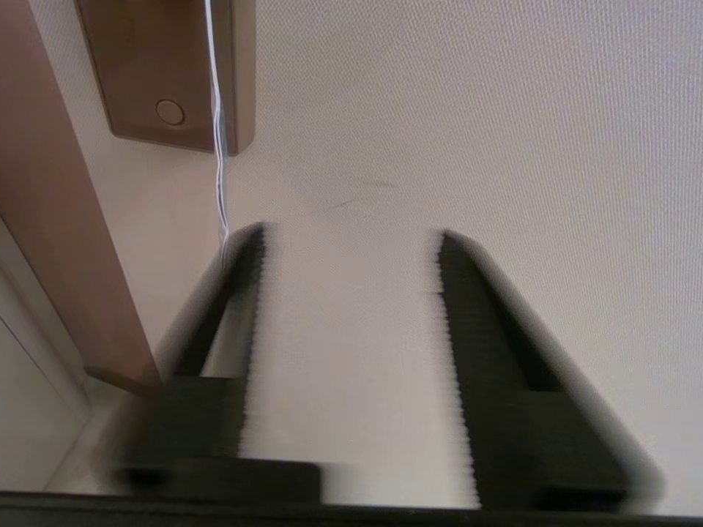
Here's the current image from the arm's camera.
measured depth of the surface at (187, 158): 25.2 cm.
distance from camera to the surface at (181, 199): 27.8 cm.
range offset the surface at (357, 349) behind the surface at (571, 247): 11.2 cm.
